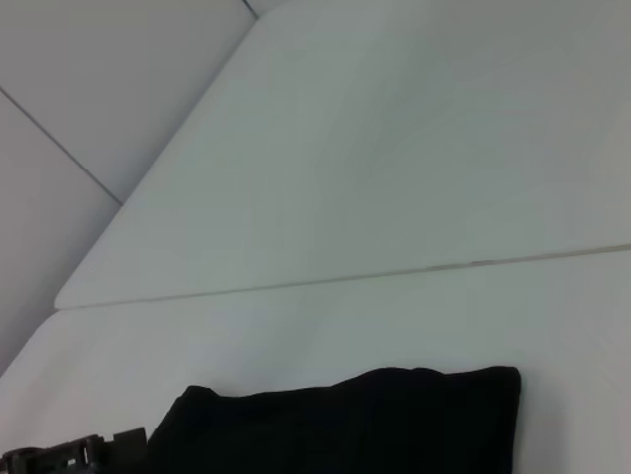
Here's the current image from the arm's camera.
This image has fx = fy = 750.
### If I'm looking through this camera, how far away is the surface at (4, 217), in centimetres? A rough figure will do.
93 cm

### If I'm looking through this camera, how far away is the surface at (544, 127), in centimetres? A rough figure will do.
54 cm

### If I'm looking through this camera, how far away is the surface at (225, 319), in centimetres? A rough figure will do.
63 cm

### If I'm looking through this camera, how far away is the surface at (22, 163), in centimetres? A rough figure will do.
95 cm

